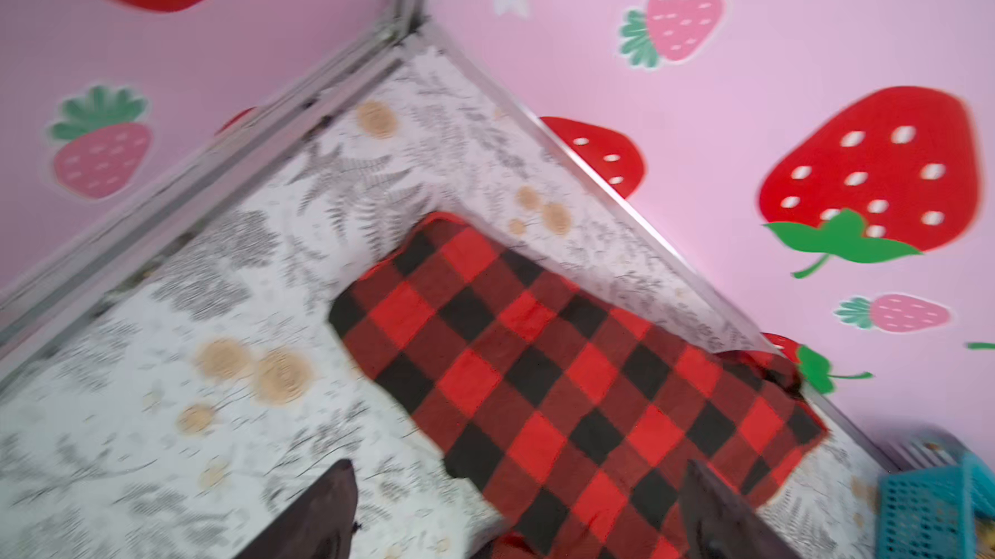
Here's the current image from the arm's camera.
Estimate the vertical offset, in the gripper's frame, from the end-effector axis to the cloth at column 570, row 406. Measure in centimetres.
16.9 cm down.
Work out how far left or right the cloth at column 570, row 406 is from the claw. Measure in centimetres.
4.7 cm right.
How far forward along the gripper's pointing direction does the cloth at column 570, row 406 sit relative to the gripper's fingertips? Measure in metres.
~0.185 m.
